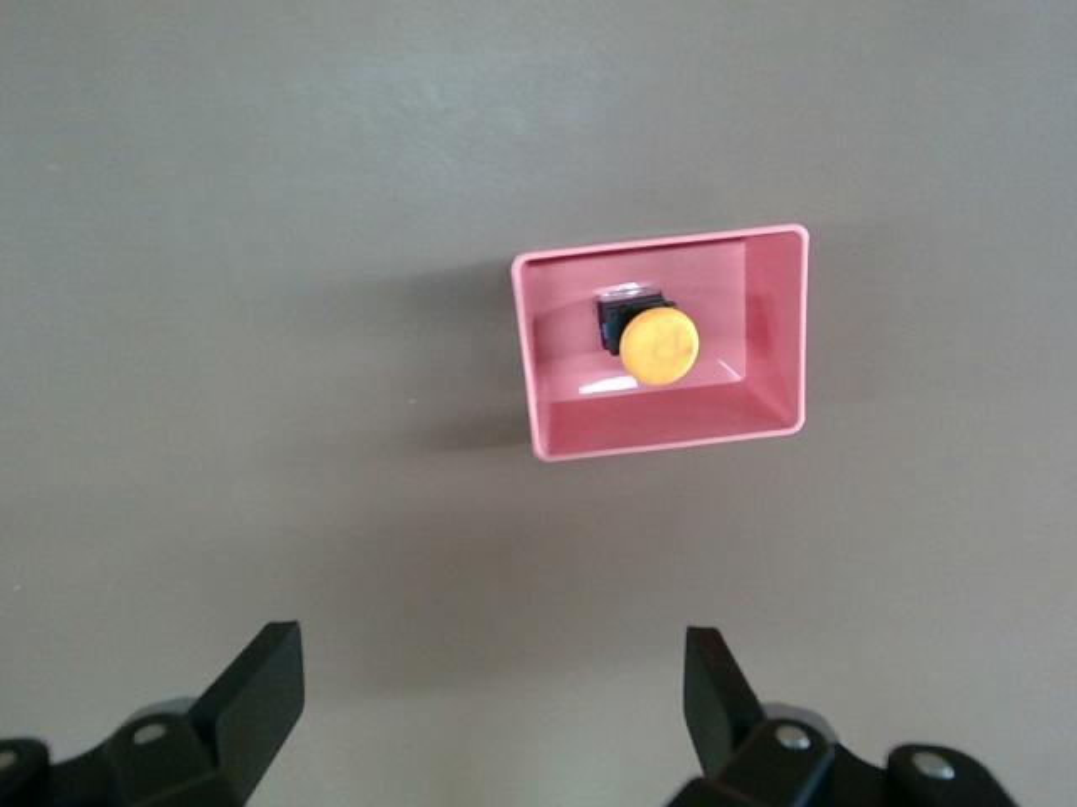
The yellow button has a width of 3.8 cm.
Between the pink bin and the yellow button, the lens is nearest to the yellow button.
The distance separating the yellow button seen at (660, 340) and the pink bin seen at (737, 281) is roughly 10.3 cm.
